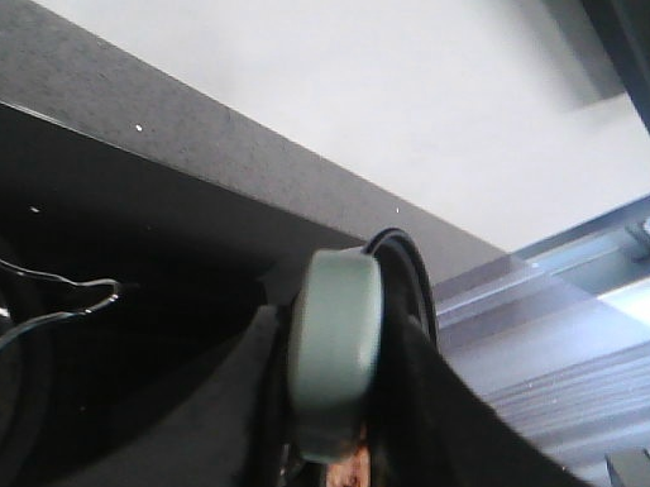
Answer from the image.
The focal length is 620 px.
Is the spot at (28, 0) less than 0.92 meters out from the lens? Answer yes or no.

Yes.

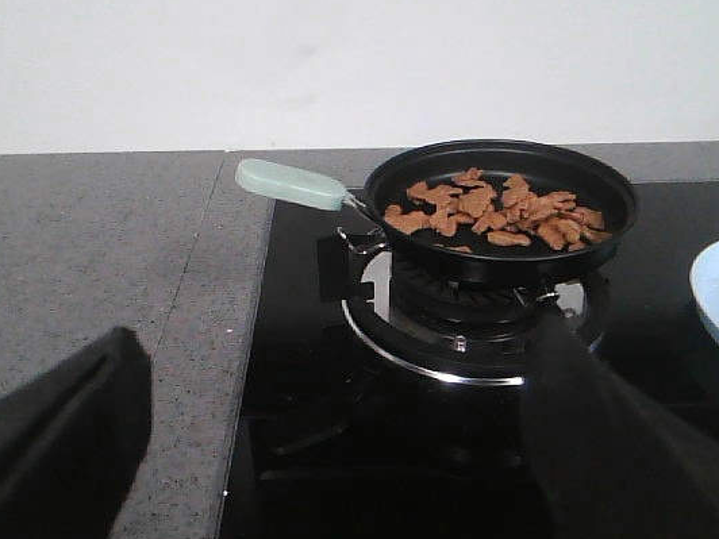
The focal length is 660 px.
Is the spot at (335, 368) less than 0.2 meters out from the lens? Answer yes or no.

No.

